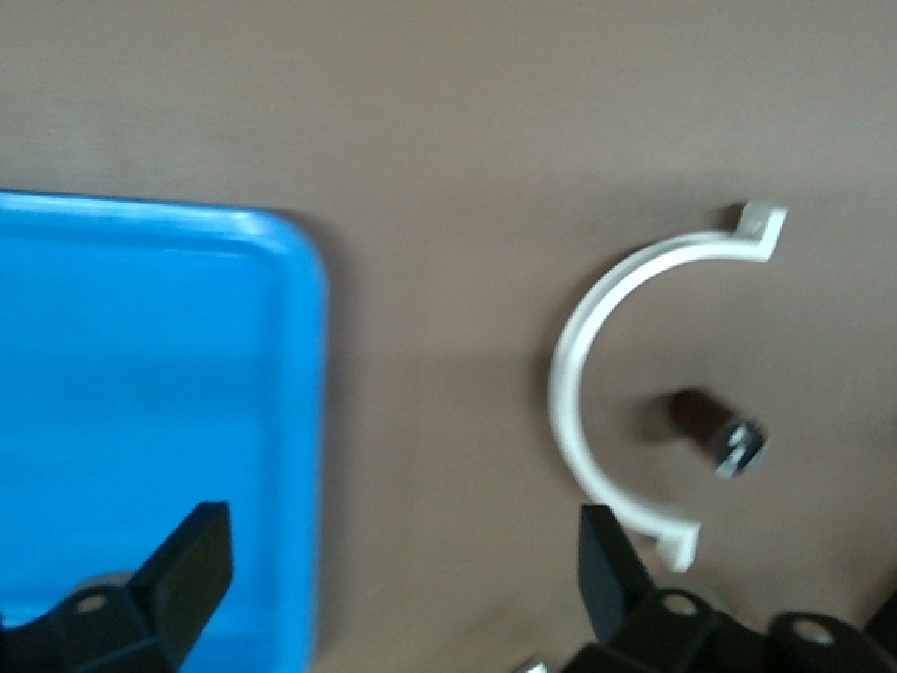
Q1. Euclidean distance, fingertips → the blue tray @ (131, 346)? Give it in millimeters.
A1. about 211 millimeters

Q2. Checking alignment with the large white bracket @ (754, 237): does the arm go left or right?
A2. right

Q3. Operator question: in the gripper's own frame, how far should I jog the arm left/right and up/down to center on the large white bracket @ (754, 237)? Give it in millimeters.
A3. right 166 millimeters / up 86 millimeters

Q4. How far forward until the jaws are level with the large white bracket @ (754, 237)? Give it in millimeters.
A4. about 145 millimeters

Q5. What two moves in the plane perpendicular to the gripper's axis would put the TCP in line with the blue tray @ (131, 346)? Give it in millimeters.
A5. left 149 millimeters / up 31 millimeters

